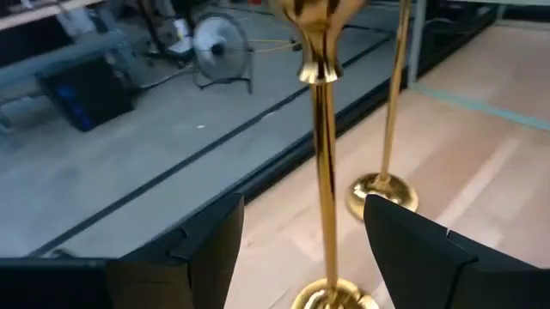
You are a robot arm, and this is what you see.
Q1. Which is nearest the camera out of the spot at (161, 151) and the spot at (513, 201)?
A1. spot at (513, 201)

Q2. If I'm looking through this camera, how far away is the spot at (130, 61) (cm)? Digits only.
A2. 252

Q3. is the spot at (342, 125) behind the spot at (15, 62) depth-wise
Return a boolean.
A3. False

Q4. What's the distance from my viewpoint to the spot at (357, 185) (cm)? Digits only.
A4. 29

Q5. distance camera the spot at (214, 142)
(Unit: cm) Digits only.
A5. 182

